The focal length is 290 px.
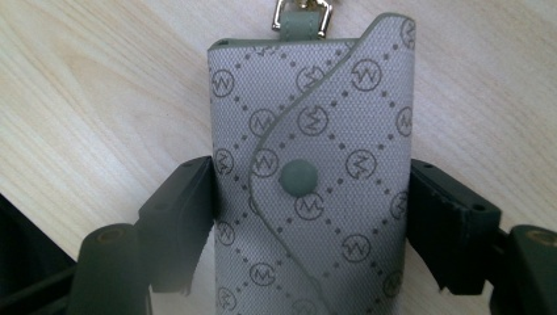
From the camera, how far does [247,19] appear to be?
0.104 m

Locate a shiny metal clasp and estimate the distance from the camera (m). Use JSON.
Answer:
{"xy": [326, 19], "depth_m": 0.092}

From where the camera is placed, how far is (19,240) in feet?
0.617

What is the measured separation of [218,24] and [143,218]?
0.076 m

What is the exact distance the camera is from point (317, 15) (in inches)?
3.47

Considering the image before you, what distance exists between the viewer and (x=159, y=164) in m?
0.117

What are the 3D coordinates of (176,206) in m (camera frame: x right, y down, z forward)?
(-0.023, 0.011, 0.066)

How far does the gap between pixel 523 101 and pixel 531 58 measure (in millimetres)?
14

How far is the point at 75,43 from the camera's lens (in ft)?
0.378

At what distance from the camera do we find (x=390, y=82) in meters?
0.078

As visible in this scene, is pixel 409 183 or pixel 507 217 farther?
pixel 507 217

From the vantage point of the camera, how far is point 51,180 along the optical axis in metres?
0.126

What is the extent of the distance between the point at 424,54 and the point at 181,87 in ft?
0.294

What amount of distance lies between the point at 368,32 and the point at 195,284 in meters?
0.116

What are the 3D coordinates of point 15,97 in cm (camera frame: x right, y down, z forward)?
(-11.4, -2.6, 12.3)

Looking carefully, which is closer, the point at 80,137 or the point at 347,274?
the point at 347,274

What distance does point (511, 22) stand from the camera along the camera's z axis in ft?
0.304

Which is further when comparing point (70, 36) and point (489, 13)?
point (70, 36)
